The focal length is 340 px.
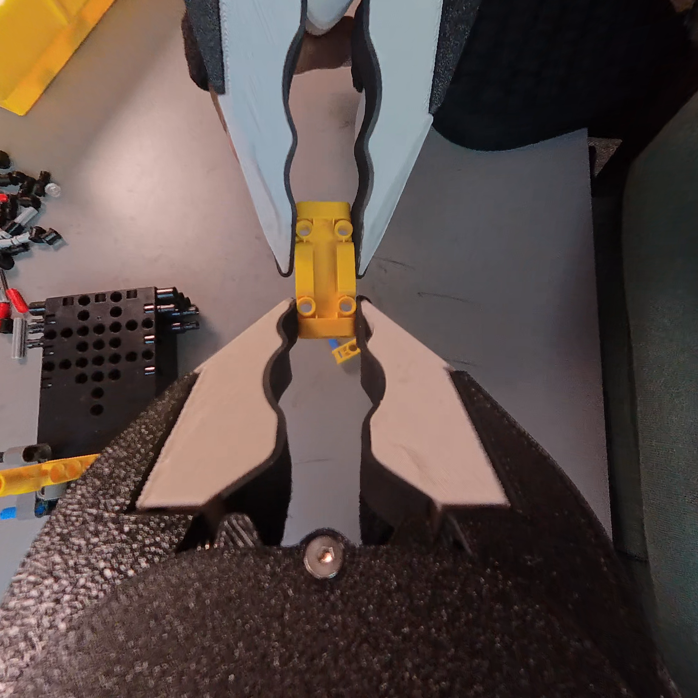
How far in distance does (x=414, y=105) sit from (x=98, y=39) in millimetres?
258

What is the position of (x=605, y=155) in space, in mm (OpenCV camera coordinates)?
(172, -131, 236)

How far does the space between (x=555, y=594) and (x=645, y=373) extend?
162 millimetres

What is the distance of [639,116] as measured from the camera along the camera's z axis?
23.3 cm

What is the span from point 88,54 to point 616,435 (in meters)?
0.410

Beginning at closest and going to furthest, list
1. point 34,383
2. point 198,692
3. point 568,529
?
point 198,692, point 568,529, point 34,383

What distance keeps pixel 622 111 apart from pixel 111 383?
34.3 centimetres

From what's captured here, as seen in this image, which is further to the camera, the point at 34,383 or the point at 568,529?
the point at 34,383

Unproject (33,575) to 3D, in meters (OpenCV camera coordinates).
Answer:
(-0.049, 0.035, 0.052)

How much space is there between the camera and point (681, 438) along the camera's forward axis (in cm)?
15.3

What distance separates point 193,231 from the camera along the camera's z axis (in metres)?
0.204

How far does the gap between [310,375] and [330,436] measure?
3.5 centimetres

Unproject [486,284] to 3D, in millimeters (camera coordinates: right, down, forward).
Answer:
(81, -39, 208)

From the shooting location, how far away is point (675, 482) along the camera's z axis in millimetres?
153

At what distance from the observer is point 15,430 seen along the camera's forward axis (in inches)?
7.01

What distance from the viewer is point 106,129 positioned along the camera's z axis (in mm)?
212

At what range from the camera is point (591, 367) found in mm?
201

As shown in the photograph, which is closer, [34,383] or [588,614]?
[588,614]

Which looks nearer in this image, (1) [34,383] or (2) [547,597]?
(2) [547,597]

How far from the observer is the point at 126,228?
0.661 ft

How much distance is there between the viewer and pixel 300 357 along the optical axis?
0.638 feet

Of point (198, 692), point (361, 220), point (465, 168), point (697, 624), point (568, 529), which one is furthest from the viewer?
point (465, 168)

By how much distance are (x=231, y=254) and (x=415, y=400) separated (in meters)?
0.161
